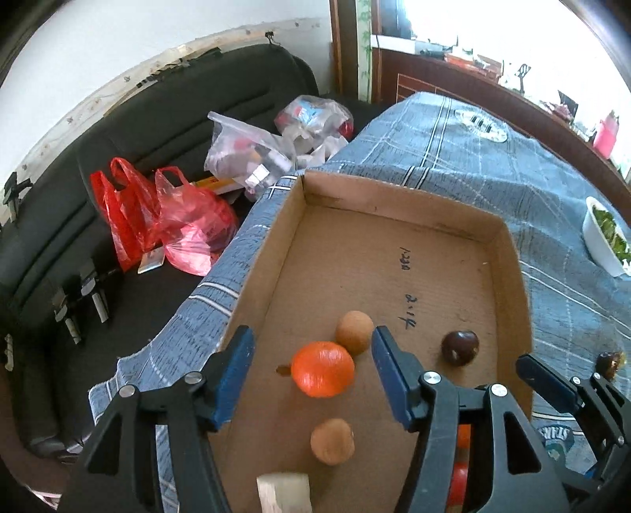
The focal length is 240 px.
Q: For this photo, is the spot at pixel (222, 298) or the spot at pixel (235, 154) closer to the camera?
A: spot at pixel (222, 298)
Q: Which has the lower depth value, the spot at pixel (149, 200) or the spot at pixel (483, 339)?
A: spot at pixel (483, 339)
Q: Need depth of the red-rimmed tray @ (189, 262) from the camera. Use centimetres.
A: no red-rimmed tray visible
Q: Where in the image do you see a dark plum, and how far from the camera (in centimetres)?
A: (460, 348), 13.4 centimeters
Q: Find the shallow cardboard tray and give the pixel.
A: (394, 205)
